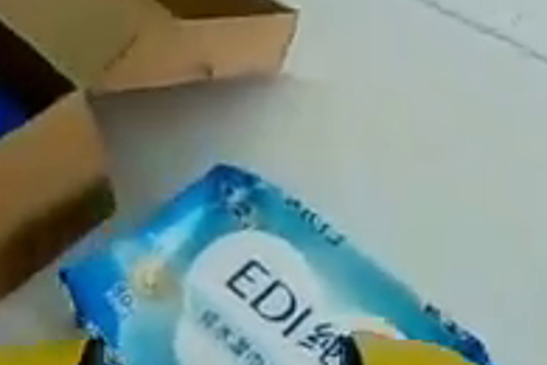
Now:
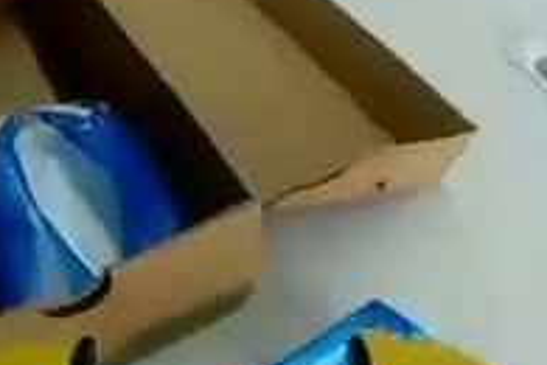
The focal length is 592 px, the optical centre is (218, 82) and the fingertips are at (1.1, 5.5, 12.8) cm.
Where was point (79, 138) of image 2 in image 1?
out of view
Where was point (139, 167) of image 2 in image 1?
out of view
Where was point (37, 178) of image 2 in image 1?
out of view
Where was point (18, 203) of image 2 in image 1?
out of view
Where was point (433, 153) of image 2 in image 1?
[255, 38]
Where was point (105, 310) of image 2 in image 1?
out of view
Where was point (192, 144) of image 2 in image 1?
[37, 72]
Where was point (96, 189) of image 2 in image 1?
out of view
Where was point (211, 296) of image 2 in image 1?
[68, 185]
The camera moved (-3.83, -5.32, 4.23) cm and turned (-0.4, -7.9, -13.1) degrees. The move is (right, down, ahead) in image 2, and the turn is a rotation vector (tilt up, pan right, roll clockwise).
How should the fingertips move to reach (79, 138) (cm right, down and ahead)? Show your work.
Match in image 1: out of view, so can't triangulate
Depth ≈ 28.0 cm
Right of the camera ≈ -6.7 cm
Down from the camera ≈ 2.8 cm
Offset = (right, down, depth) - fingertips = (-6.7, 2.8, 28.0) - (1.1, 5.5, 12.8) = (-7.8, -2.7, 15.2) cm
Between the fingers? no
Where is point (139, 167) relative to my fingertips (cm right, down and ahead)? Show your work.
Match in image 1: out of view, so can't triangulate
Depth ≈ 27.0 cm
Right of the camera ≈ -3.7 cm
Down from the camera ≈ 4.0 cm
Offset = (right, down, depth) - fingertips = (-3.7, 4.0, 27.0) - (1.1, 5.5, 12.8) = (-4.8, -1.5, 14.2) cm
Between the fingers? no
